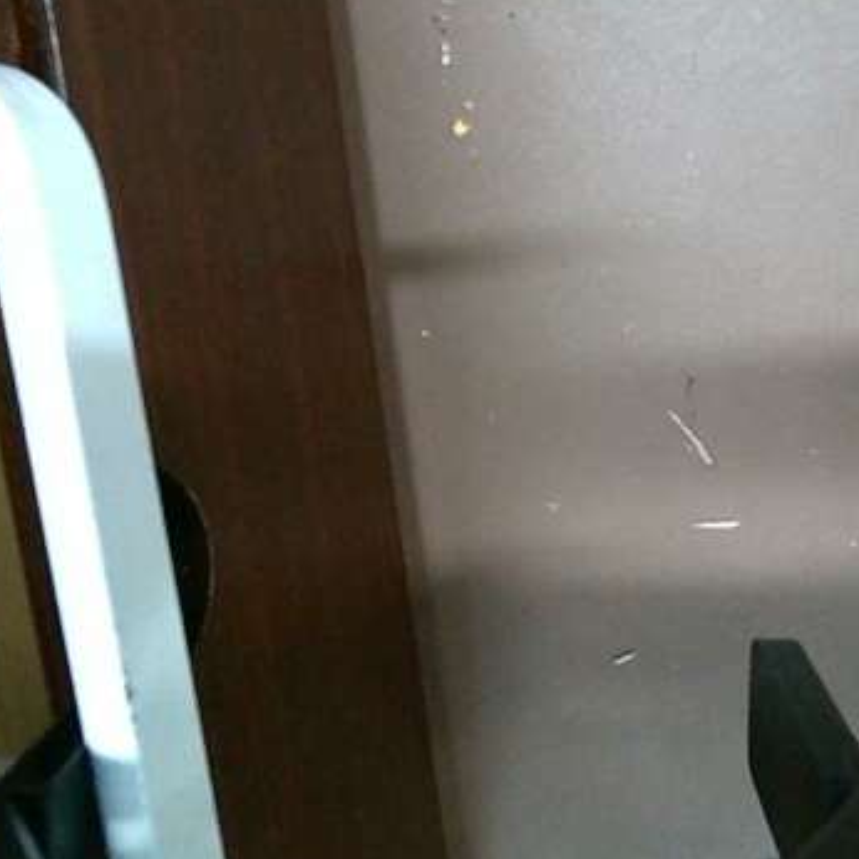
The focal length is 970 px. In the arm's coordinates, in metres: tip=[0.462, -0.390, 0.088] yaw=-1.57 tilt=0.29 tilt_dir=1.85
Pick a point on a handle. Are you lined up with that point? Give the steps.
Handle: pixel (75, 487)
Spot straight below the gripper: (590, 471)
Error right in the picture ≈ -0.028 m
Error up in the picture ≈ 0.049 m
Picture right, in the arm's axes = (cos(yaw), sin(yaw)) = (cos(-1.57), sin(-1.57)) = (0.001, -1.000)
Picture up, in the arm's axes = (-sin(yaw), cos(yaw)) = (1.000, 0.001)
Move = error right × picture right + error up × picture up = -0.028 × (0.001, -1.000) + 0.049 × (1.000, 0.001) = (0.049, 0.028) m
New position = tip + move = (0.462, -0.390) + (0.049, 0.028) = (0.511, -0.362) m
Length of the move = √(0.049² + 0.028²) = 0.056 m
Lined up (within 0.02 m)? 0.056 ≥ 0.02, so no
